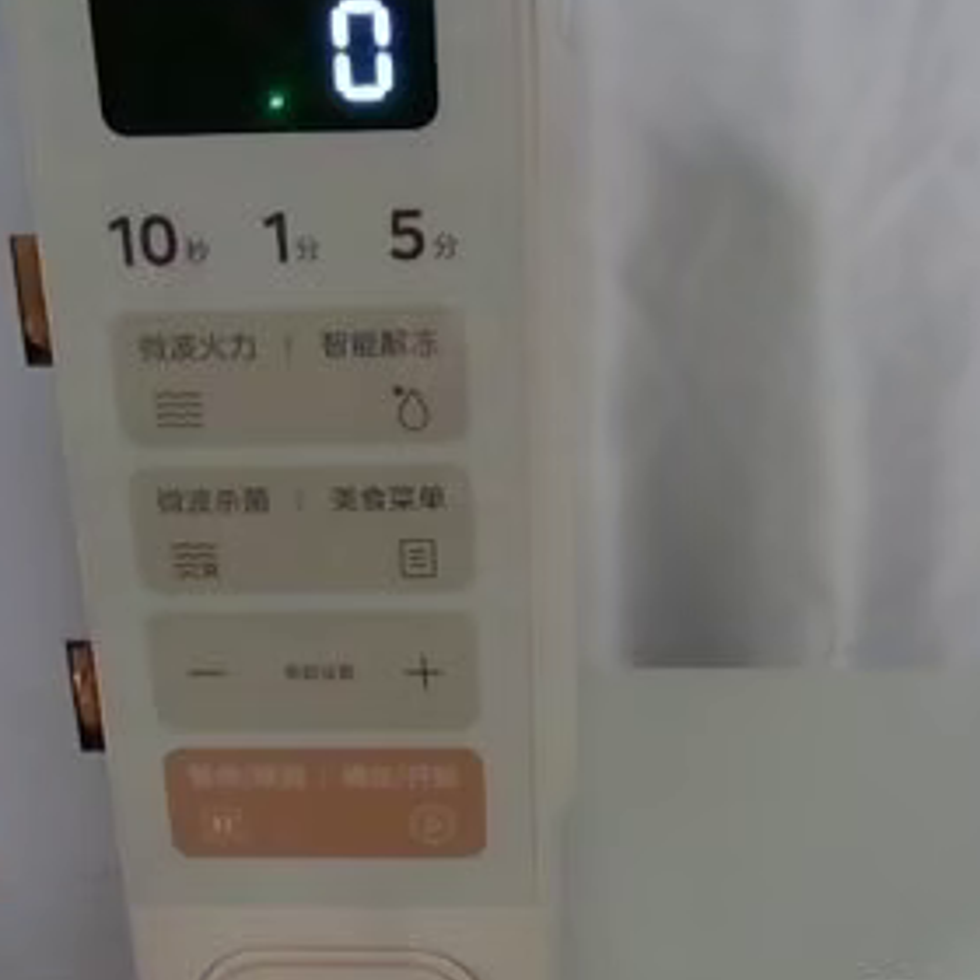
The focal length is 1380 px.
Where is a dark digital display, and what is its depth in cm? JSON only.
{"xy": [253, 50], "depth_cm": 21.0}
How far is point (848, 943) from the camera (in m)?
0.360
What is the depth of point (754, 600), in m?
0.603
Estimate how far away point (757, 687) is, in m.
0.508
